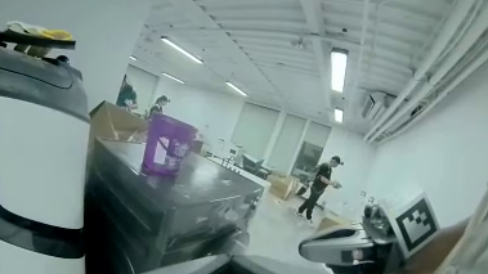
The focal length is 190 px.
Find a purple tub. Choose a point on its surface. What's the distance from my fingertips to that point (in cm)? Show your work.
Where the fingertips would meet: at (242, 247), depth ≈ 11.0 cm
Purple tub: at (170, 138), depth ≈ 59.4 cm
Forward = object depth − fingertip depth = 59.4 − 11.0 = 48.4 cm
Right of the fingertips ≈ -19.4 cm
Down from the fingertips ≈ -11.8 cm
Straight-line distance = √(forward² + right² + down²) = √(48.4² + (-19.4)² + (-11.8)²) = 53.5 cm
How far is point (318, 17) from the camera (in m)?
1.774
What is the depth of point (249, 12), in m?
2.363
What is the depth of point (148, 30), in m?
3.957
